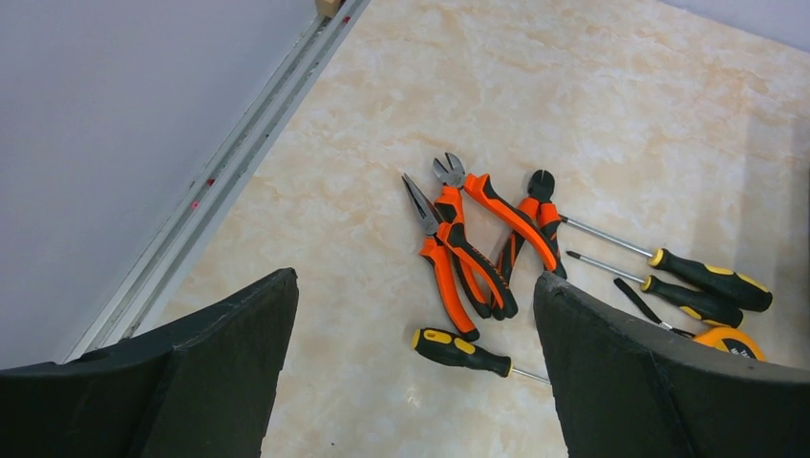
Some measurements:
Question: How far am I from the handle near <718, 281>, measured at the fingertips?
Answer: 13.7 inches.

